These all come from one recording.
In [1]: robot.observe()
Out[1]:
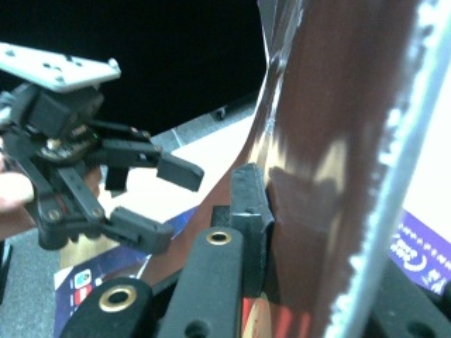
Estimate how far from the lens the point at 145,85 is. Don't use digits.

One hundred twenty-seven centimetres

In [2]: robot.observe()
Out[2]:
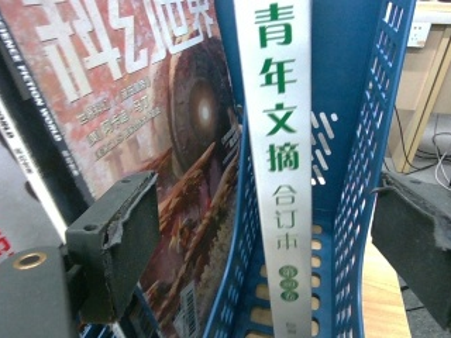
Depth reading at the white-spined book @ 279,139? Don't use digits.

Eight centimetres

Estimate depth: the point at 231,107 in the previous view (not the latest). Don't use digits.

One hundred sixty-four centimetres

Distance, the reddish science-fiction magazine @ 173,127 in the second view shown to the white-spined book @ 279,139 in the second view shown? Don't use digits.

Thirteen centimetres

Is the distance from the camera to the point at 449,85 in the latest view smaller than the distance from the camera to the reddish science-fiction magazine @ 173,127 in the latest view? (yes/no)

No

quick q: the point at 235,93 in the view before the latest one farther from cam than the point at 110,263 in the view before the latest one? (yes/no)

Yes

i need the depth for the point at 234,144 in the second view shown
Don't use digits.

Twenty-nine centimetres

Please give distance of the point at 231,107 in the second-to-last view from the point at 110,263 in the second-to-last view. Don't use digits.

One hundred forty-four centimetres

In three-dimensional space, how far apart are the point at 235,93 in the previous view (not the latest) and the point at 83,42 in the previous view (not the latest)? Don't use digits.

Sixty-nine centimetres

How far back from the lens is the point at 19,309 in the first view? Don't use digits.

One hundred forty-three centimetres

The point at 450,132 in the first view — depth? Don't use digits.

Thirty centimetres

